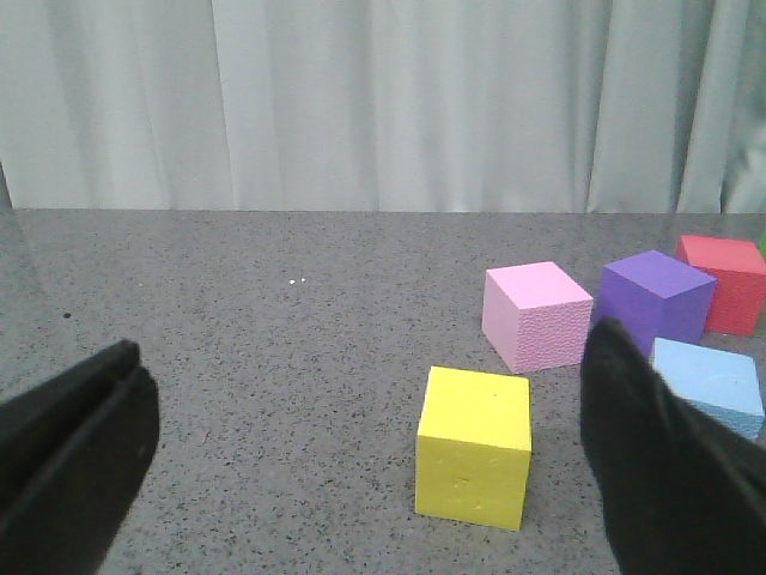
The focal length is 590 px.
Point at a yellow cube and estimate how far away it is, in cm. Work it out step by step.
Pixel: (475, 445)
Edges: (465, 521), (483, 372)
Size in pixels = √((483 - 465)² + (521 - 372)²) = 150 px
True size ≈ 8.4 cm
Distance = focal length · true size / size in pixels = 590 · 8.4 / 150 = 33.0 cm
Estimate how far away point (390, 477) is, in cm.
37.1
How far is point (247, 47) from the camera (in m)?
0.677
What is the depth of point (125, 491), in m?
0.085
